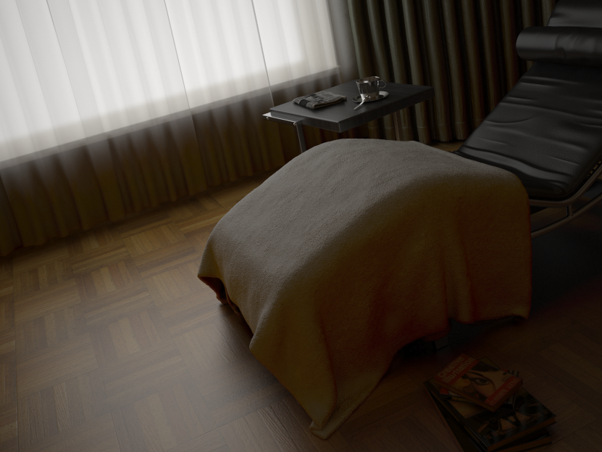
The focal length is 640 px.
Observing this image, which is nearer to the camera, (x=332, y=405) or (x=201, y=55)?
(x=332, y=405)

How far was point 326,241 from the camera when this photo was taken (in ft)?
5.57

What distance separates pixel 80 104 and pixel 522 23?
2246 millimetres

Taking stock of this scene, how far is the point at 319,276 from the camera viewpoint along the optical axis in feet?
5.48

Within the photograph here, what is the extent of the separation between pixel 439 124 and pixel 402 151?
1.49m

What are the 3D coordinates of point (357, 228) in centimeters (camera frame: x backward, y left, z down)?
(-170, -15, 1)

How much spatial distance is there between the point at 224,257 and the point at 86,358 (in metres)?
0.63

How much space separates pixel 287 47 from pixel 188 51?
21.6 inches

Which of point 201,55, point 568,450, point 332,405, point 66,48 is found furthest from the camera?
point 201,55

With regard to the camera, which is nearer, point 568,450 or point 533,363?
point 568,450

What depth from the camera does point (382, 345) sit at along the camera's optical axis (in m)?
1.83

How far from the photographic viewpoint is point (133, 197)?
10.8 ft

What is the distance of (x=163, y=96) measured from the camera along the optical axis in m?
3.20

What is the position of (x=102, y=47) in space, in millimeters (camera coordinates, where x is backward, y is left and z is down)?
(-3001, 964, -862)

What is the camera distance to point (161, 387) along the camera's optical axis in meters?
1.98

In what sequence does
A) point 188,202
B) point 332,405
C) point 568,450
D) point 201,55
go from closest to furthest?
1. point 568,450
2. point 332,405
3. point 201,55
4. point 188,202

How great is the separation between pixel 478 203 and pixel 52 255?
84.3 inches

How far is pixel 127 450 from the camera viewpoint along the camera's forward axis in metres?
1.76

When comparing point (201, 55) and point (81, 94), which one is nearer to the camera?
point (81, 94)

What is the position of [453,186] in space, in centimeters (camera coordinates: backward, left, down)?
(-178, -42, -11)

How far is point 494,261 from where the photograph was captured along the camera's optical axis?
6.22ft

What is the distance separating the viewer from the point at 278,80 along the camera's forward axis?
3.45 meters

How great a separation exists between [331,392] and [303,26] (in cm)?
226
